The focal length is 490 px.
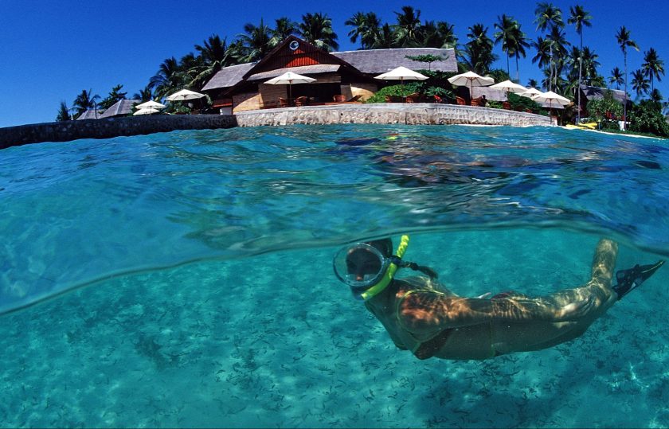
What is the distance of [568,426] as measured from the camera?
4.17 metres

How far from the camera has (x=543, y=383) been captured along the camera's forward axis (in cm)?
471

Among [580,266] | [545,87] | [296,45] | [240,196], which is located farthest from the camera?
[545,87]

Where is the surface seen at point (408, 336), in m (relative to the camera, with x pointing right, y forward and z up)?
(0.56, 3.69, -0.92)

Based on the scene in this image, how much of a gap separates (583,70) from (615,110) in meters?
35.8

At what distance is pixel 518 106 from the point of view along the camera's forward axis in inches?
1172

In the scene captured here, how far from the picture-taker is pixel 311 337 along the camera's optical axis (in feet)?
18.1

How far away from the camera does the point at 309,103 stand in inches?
1129

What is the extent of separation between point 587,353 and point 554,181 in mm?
2628

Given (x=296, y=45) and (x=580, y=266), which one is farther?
(x=296, y=45)

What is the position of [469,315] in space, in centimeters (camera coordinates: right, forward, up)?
(102, 368, -76)

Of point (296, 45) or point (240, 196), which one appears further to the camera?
point (296, 45)

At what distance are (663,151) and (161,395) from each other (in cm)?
1313

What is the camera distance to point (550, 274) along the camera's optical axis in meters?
8.08

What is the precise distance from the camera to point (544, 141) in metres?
13.1

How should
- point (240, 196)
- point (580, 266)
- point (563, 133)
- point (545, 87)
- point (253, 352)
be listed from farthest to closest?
point (545, 87), point (563, 133), point (580, 266), point (240, 196), point (253, 352)

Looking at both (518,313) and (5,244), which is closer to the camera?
(518,313)

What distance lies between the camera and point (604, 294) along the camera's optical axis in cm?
458

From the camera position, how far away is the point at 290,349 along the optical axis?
5.27m

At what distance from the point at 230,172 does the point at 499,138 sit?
29.2 ft

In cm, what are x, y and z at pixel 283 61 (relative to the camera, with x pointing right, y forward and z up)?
(-366, 3534, 1108)

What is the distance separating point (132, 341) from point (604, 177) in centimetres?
681

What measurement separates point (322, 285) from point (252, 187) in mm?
1893
